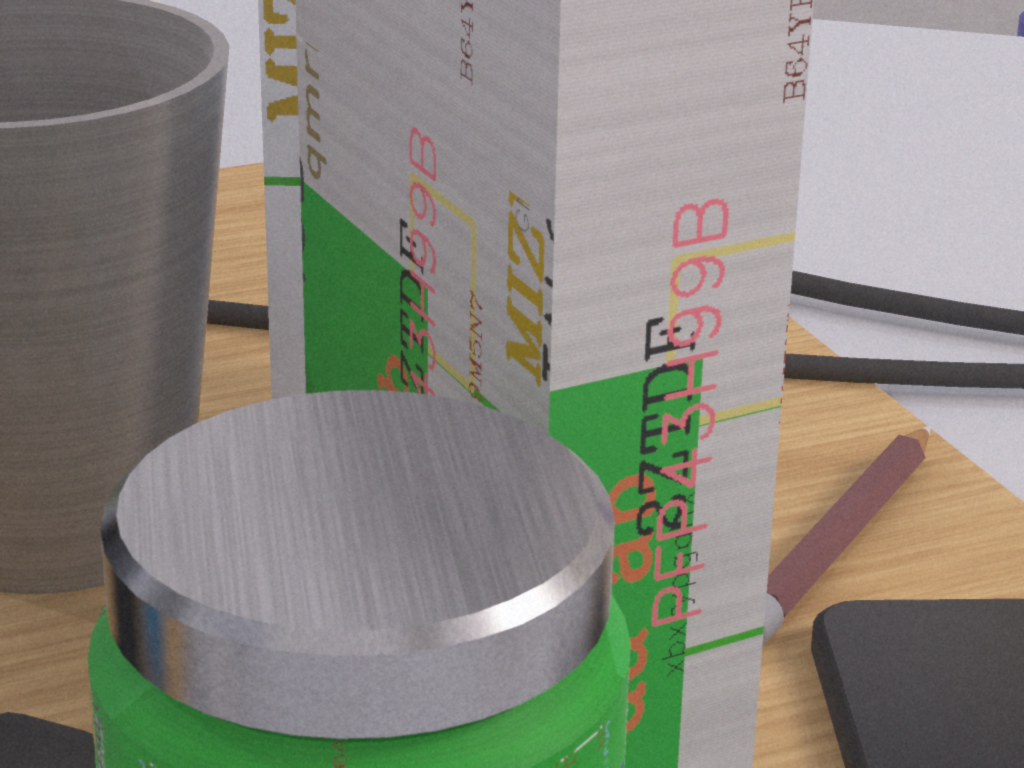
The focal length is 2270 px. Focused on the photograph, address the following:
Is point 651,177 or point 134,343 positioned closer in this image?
point 651,177

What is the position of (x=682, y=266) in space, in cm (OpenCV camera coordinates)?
(2.4, -1.7, 32.3)

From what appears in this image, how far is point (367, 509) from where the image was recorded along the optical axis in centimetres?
27.3

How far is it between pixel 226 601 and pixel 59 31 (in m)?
0.255

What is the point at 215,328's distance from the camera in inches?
22.82

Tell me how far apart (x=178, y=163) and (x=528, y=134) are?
0.137 metres

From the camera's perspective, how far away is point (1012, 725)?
416 mm

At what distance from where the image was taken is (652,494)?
33.9 cm

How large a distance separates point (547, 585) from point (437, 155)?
0.100 meters

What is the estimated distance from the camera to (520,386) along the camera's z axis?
1.082 feet

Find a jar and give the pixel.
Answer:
[359,594]

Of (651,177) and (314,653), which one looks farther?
(651,177)

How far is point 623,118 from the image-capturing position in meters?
0.308

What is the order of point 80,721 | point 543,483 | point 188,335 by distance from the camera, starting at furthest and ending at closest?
point 188,335, point 80,721, point 543,483

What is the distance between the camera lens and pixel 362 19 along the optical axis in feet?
1.163

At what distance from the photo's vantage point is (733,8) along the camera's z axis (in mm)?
309

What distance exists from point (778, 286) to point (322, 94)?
0.088m

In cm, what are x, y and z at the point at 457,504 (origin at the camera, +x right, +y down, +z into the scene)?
(-0.7, 1.5, 27.4)
